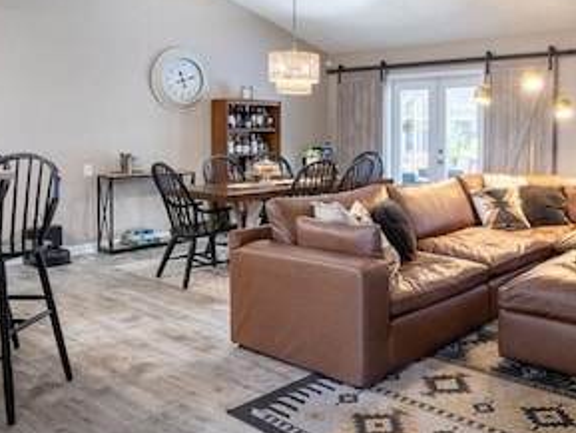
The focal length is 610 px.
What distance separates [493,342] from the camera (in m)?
3.78

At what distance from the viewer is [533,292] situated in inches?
127

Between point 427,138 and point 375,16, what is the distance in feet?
5.68

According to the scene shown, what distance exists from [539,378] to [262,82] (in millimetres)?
5822

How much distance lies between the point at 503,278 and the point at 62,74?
4.83m

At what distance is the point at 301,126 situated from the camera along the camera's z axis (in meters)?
8.66

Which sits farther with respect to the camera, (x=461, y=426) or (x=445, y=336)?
(x=445, y=336)

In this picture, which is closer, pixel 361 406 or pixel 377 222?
pixel 361 406

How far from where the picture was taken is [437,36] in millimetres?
7174

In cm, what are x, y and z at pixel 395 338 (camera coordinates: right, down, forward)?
(60, 66, 338)

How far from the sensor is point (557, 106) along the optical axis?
544 centimetres

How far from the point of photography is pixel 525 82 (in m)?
5.77

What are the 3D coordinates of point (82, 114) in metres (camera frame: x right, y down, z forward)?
(-2.04, -1.08, 6.82)

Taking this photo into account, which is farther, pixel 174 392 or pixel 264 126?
pixel 264 126

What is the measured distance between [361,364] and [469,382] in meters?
0.59

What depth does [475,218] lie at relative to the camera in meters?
5.29

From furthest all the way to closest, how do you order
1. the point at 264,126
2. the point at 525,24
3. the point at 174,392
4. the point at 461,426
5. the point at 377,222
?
1. the point at 264,126
2. the point at 525,24
3. the point at 377,222
4. the point at 174,392
5. the point at 461,426

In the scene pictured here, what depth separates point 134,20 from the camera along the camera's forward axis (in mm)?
7016

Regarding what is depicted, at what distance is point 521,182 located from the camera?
17.7ft

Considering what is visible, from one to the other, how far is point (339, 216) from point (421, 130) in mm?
4400

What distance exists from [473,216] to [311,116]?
13.0 feet

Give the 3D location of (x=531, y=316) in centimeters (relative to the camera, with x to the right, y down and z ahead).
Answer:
(133, 55, 324)

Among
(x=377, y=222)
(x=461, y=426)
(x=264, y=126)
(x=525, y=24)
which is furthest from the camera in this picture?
(x=264, y=126)
